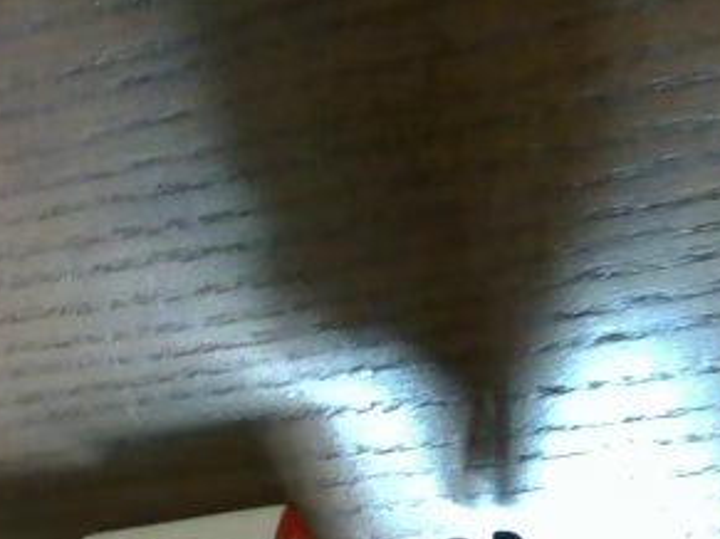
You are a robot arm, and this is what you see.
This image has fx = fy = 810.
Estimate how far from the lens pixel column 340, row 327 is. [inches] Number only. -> 3.6
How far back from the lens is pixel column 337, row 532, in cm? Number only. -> 10.7
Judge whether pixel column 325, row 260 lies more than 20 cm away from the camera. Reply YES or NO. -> NO
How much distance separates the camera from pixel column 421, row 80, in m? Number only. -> 0.075
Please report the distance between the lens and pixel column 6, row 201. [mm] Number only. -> 90
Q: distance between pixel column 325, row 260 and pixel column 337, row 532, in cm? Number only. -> 4.1
